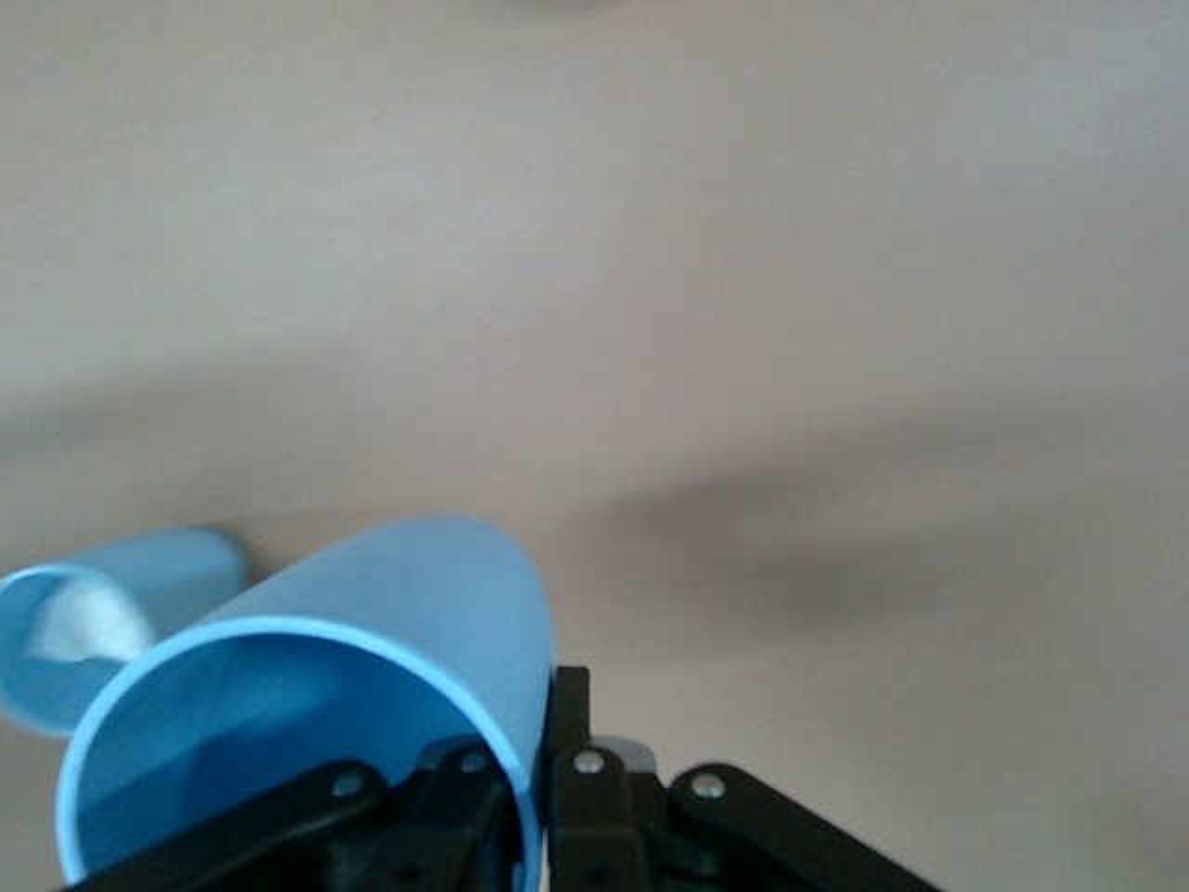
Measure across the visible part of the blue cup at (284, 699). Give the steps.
Real span ≈ 7.3 cm
Endpoints: (99, 696), (545, 705)
Apparent span = √((545 - 99)² + (705 - 696)²) = 446 px
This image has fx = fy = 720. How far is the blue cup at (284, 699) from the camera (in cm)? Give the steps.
Distance = focal length × real span / apparent span = 720 × 7.3 / 446 = 11.8 cm
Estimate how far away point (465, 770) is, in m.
0.115
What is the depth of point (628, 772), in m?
0.122
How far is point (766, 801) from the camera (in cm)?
10.6
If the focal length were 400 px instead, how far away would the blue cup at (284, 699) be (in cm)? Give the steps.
Distance = focal length × real span / apparent span = 400 × 7.3 / 446 = 6.5 cm
